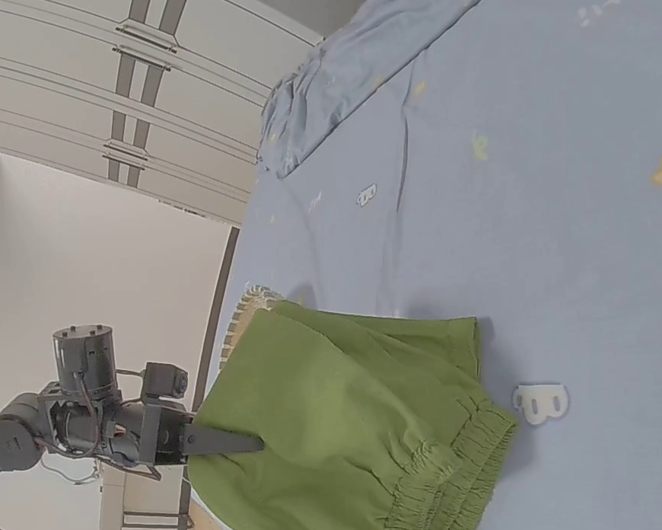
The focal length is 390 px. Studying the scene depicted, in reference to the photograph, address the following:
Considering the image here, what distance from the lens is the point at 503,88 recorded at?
0.43 meters

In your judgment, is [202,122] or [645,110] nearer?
[645,110]

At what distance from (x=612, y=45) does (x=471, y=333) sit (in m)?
0.31

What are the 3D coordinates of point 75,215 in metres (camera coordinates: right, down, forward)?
(-2.324, -0.535, 3.417)

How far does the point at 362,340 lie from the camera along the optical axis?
12.68 inches

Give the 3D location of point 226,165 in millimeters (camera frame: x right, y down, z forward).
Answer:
(-552, -528, 2116)

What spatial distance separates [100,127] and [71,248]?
1901 millimetres

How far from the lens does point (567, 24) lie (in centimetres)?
36.9

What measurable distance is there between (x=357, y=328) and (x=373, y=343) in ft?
0.07

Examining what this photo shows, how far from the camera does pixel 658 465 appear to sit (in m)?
0.16

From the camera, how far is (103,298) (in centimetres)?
335.2

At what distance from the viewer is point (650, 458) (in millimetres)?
164

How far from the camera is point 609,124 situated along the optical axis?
0.28 m

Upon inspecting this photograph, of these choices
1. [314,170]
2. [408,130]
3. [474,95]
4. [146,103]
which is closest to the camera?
[474,95]

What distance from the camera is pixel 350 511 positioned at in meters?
0.27

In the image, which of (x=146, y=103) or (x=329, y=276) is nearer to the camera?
(x=329, y=276)

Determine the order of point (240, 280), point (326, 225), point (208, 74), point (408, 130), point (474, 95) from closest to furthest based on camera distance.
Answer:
1. point (474, 95)
2. point (408, 130)
3. point (326, 225)
4. point (240, 280)
5. point (208, 74)

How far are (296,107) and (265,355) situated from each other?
2.960ft

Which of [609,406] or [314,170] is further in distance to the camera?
[314,170]

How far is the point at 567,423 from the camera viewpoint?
0.733 feet

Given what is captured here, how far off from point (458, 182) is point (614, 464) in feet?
1.10

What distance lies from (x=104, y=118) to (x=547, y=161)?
2096 mm

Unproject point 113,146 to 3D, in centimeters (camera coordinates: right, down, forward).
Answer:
(-116.2, -66.1, 204.6)
